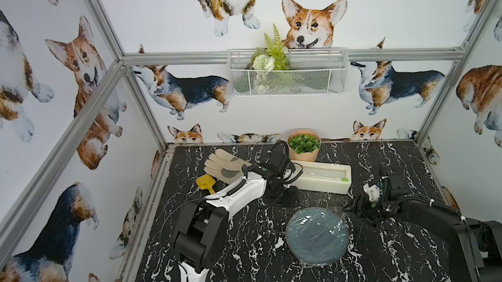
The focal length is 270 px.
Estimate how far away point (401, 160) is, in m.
1.181
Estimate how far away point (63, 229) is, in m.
0.689
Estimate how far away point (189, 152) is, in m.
1.219
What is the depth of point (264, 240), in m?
0.942
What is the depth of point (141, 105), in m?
1.067
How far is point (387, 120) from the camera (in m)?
1.207
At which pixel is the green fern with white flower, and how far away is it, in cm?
(272, 56), 83.5 cm
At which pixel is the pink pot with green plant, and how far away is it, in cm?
(303, 145), 103.4 cm
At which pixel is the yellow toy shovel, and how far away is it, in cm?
(205, 182), 108.8 cm
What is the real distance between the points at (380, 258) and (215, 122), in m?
0.851
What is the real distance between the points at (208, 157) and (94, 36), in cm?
56.2
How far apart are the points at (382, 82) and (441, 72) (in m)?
0.218
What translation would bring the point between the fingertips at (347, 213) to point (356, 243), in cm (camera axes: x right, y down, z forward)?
3.0, 10.1, -0.6
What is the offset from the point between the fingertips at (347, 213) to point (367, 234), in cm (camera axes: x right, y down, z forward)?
7.5, 7.7, 1.5
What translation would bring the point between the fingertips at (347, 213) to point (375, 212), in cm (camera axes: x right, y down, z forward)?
5.5, -2.4, -12.0
